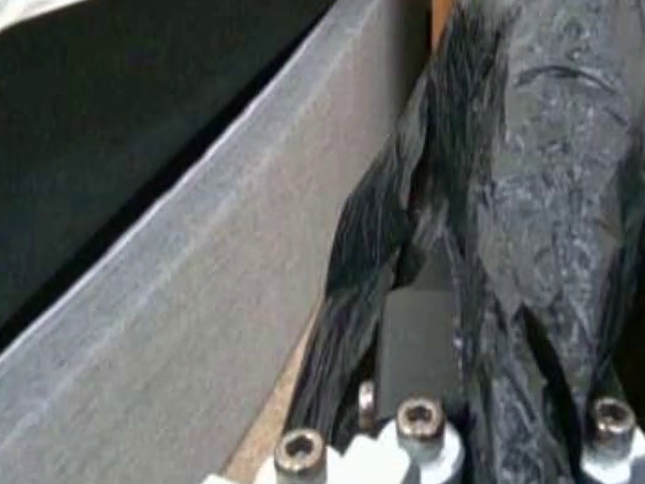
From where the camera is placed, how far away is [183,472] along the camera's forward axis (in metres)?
0.47

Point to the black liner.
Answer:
[557, 209]

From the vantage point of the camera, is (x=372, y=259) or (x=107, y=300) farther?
(x=107, y=300)

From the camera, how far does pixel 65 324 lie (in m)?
0.39

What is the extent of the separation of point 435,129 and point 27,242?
0.989 ft

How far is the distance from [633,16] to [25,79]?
331mm

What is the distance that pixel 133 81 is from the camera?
0.43 meters

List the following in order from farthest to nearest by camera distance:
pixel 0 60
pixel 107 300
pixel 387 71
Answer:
pixel 387 71 > pixel 107 300 > pixel 0 60

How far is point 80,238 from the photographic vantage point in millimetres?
412

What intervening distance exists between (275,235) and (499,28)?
1.435 ft

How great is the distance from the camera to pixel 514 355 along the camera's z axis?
97 millimetres

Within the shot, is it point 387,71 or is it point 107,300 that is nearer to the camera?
point 107,300

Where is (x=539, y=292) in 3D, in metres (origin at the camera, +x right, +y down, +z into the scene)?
(0.037, 0.006, 0.098)

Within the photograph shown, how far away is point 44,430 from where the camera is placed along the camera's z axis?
36.3 cm

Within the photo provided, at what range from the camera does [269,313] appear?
1.836 ft

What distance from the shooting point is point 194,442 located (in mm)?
483

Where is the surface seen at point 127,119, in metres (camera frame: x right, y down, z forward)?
(-0.128, -0.061, 0.432)

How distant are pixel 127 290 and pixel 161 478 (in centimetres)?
11.3
